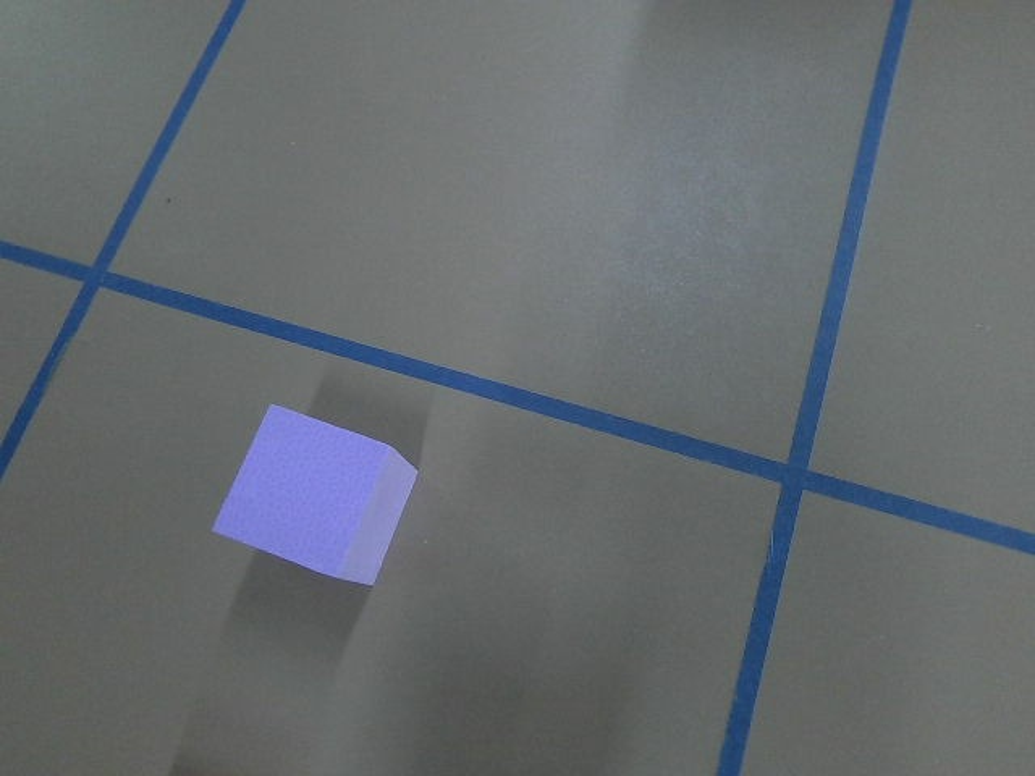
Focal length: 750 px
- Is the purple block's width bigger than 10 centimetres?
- Nope
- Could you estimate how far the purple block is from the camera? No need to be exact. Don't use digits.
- Thirty-three centimetres
